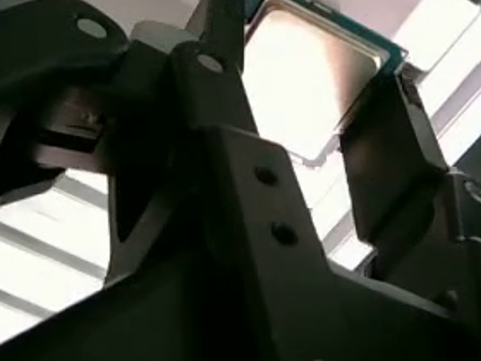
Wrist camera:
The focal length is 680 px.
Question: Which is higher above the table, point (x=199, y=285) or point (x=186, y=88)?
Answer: Point (x=199, y=285).

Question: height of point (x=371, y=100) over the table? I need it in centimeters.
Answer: 10.0 cm.

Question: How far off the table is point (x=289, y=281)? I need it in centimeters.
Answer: 17.8 cm.

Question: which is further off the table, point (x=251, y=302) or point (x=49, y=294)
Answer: Point (x=251, y=302).

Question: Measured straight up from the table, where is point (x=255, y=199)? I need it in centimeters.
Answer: 16.6 cm.

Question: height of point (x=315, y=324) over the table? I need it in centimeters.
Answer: 18.3 cm.

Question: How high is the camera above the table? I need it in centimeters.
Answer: 23.2 cm.

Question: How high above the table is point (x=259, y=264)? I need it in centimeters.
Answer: 17.7 cm.

